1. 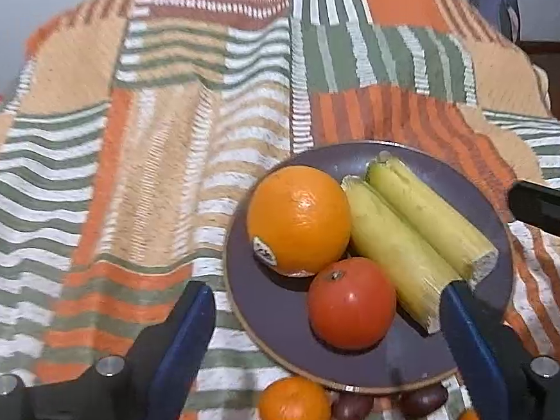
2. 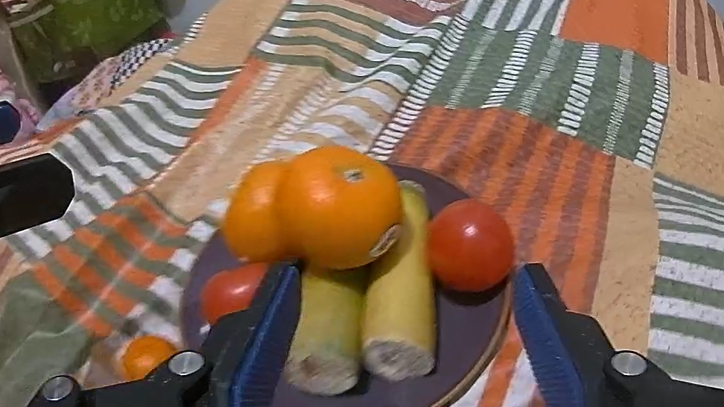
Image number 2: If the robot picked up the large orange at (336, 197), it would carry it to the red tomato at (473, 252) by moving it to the right in the frame.
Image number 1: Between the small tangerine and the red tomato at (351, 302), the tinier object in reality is the small tangerine.
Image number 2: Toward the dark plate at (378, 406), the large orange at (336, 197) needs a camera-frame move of 1.8 cm to the right, 9.6 cm down and 1.1 cm back.
